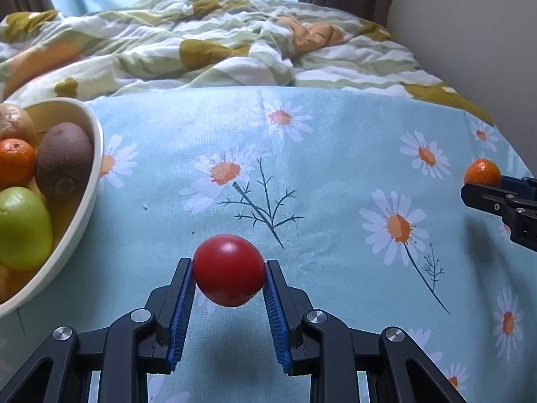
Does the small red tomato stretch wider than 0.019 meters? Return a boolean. True
